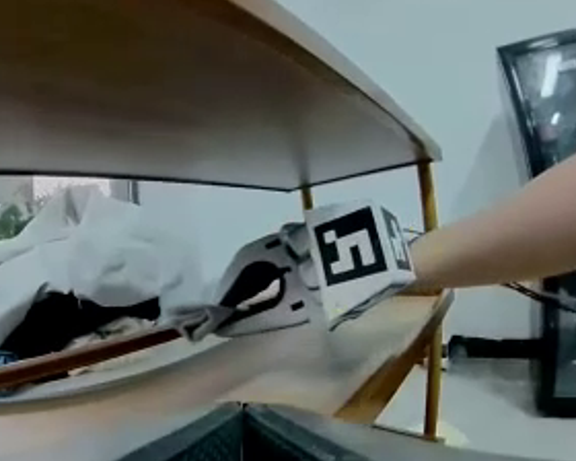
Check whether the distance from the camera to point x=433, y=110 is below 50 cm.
Nope.
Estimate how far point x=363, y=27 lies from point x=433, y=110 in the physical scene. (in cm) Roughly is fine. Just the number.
53
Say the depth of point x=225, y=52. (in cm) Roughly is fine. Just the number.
14
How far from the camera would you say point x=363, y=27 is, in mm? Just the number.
1370
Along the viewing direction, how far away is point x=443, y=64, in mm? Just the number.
1215
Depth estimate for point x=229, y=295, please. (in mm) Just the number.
294
